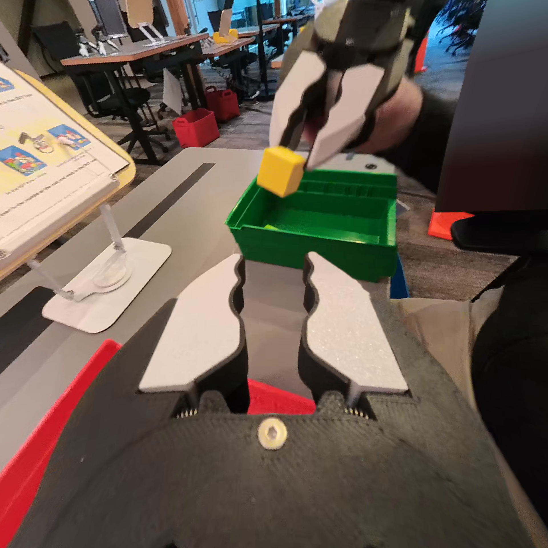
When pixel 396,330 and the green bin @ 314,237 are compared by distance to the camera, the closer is pixel 396,330.
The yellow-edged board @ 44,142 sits three hundred sixty millimetres from the camera.
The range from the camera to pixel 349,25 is one hundred eighty-four millimetres.
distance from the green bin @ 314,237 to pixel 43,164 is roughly four hundred twenty-eight millimetres
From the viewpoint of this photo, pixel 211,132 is two thousand six hundred fifty millimetres away.
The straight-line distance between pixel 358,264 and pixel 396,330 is three hundred twenty-three millimetres.
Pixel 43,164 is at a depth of three hundred fifty millimetres.
